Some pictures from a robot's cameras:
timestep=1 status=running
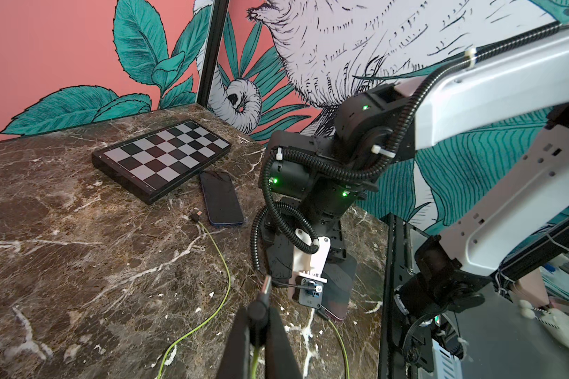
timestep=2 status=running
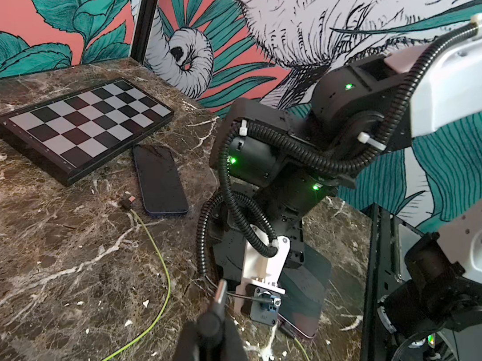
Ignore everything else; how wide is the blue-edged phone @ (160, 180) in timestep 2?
~7.4 centimeters.
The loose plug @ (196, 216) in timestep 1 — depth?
~43.7 centimeters.
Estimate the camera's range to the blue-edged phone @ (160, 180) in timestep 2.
~49.1 centimeters.
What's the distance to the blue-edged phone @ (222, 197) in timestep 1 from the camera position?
~49.8 centimeters.
